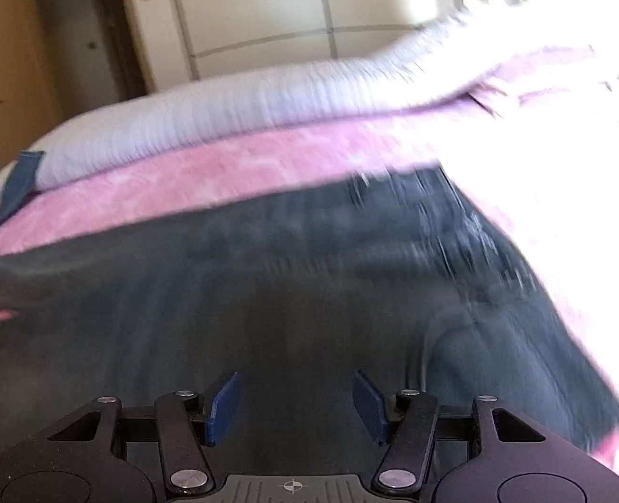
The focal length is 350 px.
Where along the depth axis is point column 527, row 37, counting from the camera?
613 millimeters
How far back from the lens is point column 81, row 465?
49 millimeters
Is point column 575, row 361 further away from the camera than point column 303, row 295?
no
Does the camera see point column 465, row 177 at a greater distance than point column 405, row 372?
yes
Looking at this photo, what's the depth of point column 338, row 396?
229 millimeters
